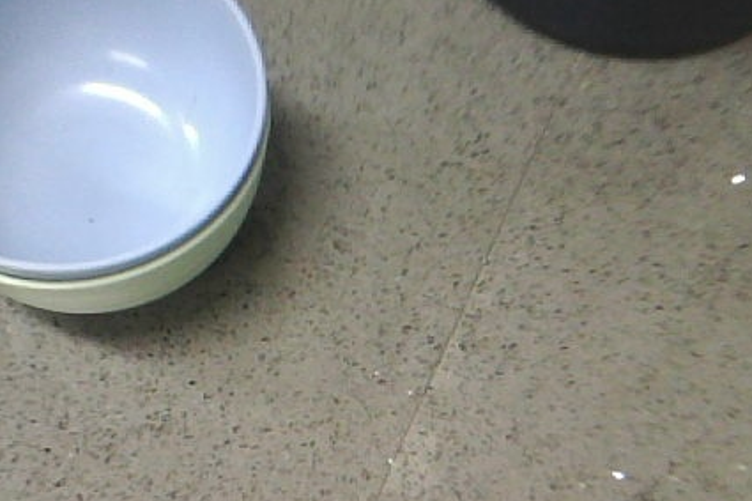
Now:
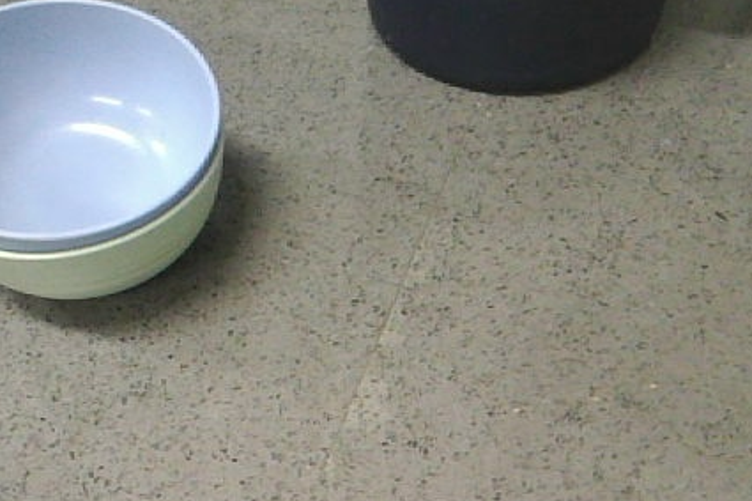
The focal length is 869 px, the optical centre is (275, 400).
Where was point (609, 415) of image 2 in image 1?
[687, 499]
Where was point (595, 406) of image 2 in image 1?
[673, 486]
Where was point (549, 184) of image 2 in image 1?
[648, 188]
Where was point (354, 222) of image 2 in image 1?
[414, 220]
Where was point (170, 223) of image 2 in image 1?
[201, 246]
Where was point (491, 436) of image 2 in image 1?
out of view
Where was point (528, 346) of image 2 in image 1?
[603, 402]
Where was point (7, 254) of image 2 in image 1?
[8, 279]
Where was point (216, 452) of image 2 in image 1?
out of view
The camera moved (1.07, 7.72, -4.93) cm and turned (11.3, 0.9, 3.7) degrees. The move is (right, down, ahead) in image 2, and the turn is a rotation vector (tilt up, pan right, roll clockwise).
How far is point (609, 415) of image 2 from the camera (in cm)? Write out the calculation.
Match in image 1: (687, 499)
Lens distortion: small
Without the rotation = (687, 499) rotated by (-11.3, -0.9, -3.7) degrees = (698, 650)
Parallax in y = 650 − 415 = 235 px
Pixels from centre = 650 − 400 = 250 px
Depth = (focal length × move down − pixels from centre × move ahead) ÷ parallax = (869 × 7.72 − 250 × (-4.93)) ÷ 235 = (6708.68 − (-1232.5)) ÷ 235 = 7941.18 ÷ 235 = 33.8 cm
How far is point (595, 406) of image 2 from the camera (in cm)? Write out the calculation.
Match in image 1: (673, 486)
Lens distortion: small
Without the rotation = (673, 486) rotated by (-11.3, -0.9, -3.7) degrees = (681, 637)
Parallax in y = 637 − 406 = 231 px
Pixels from centre = 637 − 400 = 237 px
Depth = (focal length × move down − pixels from centre × move ahead) ÷ parallax = (869 × 7.72 − 237 × (-4.93)) ÷ 231 = (6708.68 − (-1168.41)) ÷ 231 = 7877.09 ÷ 231 = 34.1 cm
